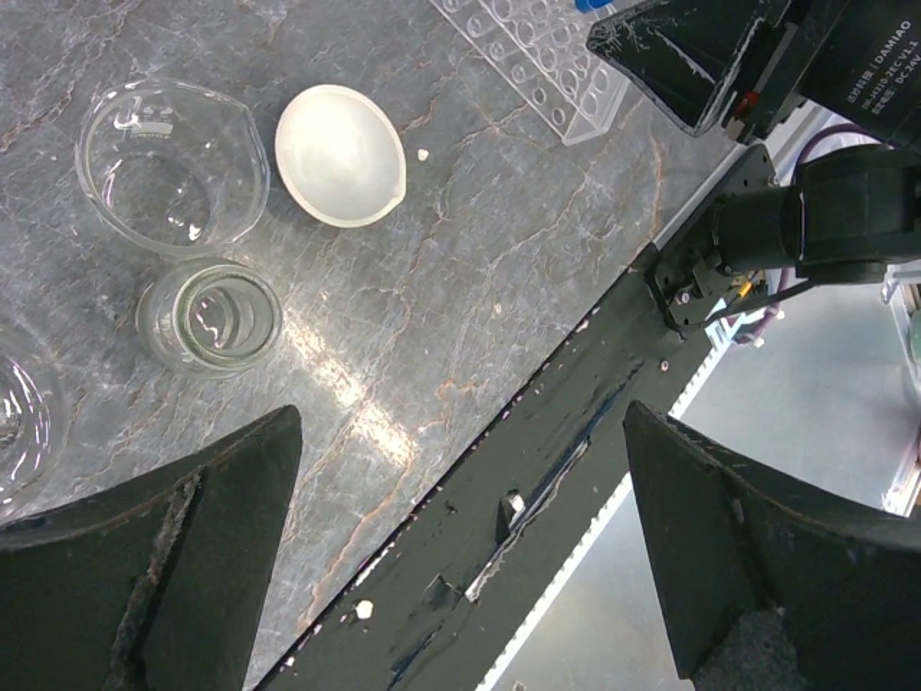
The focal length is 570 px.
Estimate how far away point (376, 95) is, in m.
0.297
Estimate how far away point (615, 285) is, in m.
0.407
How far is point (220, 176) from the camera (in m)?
0.255
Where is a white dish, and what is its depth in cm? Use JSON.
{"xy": [341, 153], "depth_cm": 27.5}
